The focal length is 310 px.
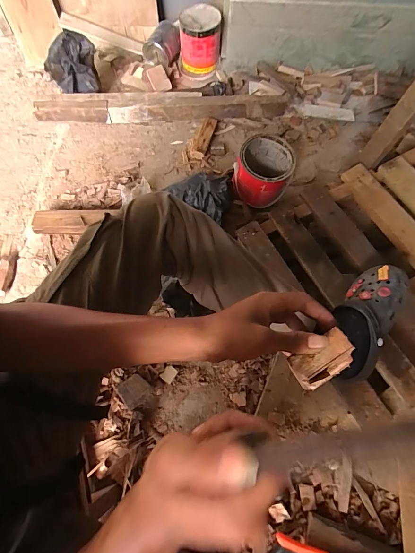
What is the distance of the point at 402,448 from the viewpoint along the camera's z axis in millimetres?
651

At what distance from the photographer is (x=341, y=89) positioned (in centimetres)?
117.2

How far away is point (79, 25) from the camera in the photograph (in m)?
1.191

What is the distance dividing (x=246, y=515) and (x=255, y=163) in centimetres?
92.3

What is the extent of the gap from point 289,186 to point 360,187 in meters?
0.246

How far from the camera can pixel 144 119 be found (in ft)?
3.553

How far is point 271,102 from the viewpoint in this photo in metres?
1.044

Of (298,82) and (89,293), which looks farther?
(298,82)

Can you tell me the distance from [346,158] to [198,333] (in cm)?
99.0

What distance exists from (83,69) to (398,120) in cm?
93.8

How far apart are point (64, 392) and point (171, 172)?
2.550 ft

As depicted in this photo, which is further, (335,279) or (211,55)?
(211,55)

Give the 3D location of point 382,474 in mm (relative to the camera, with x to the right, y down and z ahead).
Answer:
(360, 409, 635)

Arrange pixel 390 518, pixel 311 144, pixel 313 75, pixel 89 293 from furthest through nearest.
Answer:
pixel 313 75
pixel 311 144
pixel 390 518
pixel 89 293

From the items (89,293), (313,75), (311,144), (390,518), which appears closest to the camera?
(89,293)

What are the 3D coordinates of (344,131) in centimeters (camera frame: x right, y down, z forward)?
(49.4, -52.1, 110.7)

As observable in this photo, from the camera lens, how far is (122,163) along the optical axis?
1.013 metres

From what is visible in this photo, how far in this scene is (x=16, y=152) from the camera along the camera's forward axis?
3.571 ft

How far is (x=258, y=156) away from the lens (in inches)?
36.28

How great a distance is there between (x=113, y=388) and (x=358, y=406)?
0.532m

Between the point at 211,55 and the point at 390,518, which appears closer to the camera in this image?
the point at 390,518

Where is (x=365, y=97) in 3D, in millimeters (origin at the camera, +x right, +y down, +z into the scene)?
(593, -673, 1158)

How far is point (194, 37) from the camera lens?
110.8 centimetres
